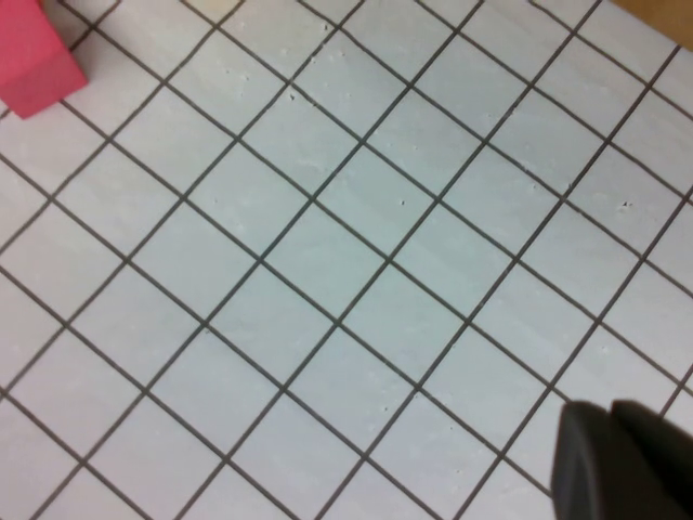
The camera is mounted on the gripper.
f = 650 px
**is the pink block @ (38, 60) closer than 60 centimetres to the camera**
Yep.

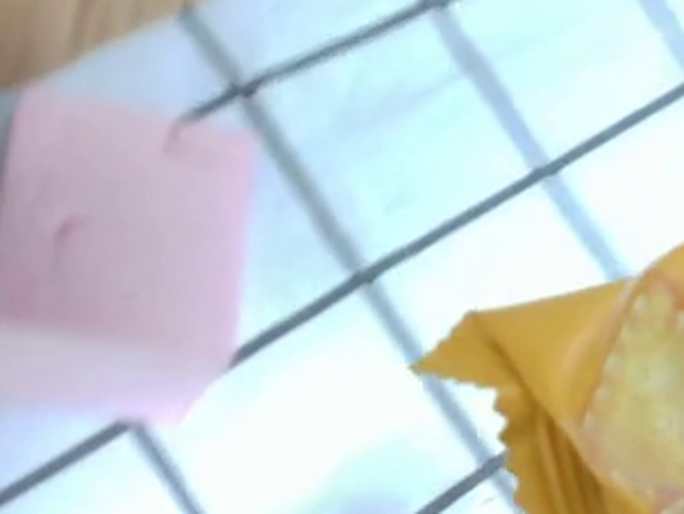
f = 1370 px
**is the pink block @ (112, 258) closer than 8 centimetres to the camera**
Nope.

